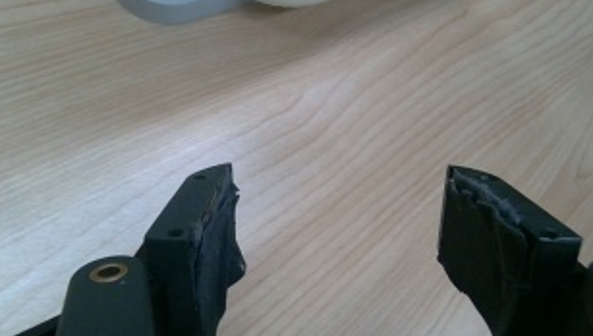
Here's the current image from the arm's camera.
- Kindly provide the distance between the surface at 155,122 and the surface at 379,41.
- 13.6 cm.
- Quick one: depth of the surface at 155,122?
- 16.9 cm.
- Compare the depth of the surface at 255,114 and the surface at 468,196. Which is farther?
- The surface at 255,114.
